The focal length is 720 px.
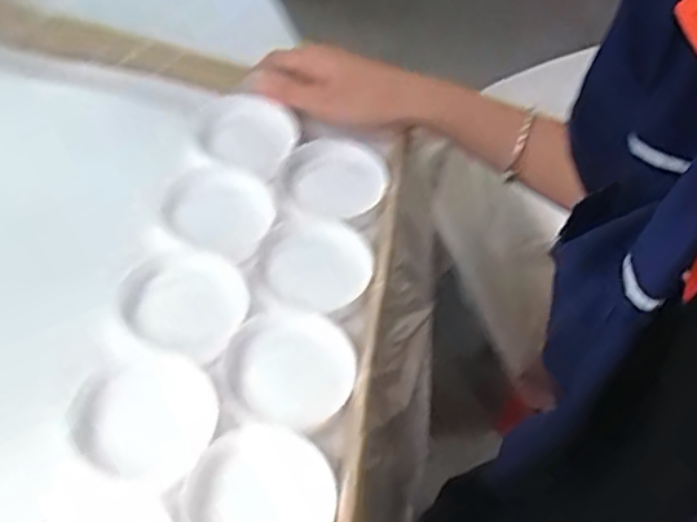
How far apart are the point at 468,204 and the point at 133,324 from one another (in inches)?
19.82

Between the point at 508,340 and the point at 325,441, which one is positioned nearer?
the point at 325,441

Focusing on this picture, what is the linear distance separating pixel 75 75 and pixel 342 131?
215 millimetres

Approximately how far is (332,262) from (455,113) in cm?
13.5

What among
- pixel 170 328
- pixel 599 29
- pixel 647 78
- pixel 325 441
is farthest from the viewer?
pixel 599 29

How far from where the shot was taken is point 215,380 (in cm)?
43.3

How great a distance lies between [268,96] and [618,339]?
32.6cm

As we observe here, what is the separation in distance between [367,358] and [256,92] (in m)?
0.242

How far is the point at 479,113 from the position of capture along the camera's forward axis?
499 mm

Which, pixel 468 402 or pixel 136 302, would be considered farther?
pixel 468 402

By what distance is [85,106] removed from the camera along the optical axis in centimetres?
61.0

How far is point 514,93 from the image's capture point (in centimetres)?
88.8

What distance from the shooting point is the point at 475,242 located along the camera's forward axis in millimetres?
845

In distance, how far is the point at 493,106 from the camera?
1.640 feet

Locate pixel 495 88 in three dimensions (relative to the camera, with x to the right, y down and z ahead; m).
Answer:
(0.182, -0.212, 0.887)

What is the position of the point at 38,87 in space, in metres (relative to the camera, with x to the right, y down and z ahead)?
(-0.244, -0.137, 0.574)

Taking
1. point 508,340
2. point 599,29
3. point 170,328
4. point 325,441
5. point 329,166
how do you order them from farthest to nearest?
point 599,29, point 508,340, point 329,166, point 170,328, point 325,441

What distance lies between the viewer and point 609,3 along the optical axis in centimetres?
246.0

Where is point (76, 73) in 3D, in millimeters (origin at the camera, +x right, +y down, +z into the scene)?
(-212, -147, 570)

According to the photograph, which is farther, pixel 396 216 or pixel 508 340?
pixel 508 340

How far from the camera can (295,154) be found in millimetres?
530

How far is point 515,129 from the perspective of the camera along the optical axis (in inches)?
19.97

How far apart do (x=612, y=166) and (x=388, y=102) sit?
0.594 ft
